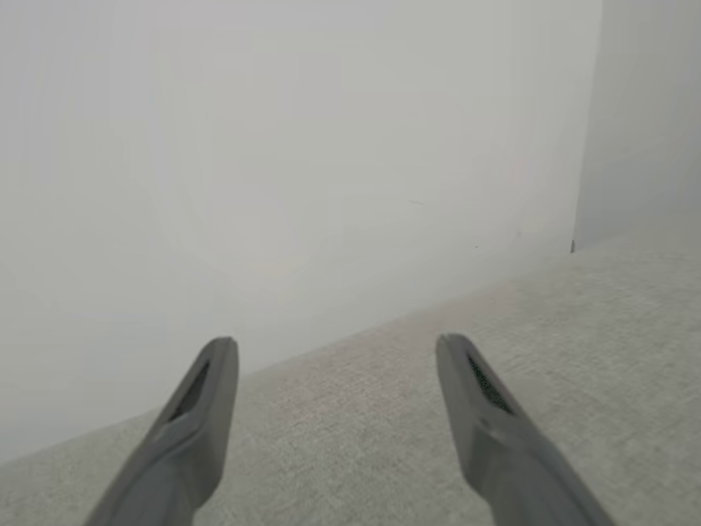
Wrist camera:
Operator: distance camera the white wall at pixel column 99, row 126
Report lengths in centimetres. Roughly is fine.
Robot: 30
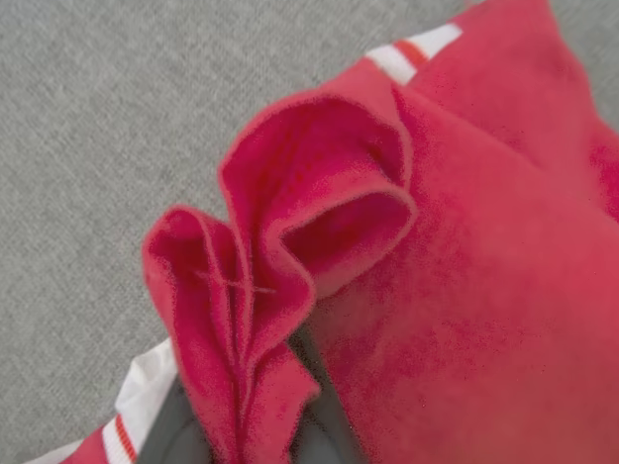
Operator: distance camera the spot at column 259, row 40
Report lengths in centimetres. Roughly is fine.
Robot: 13
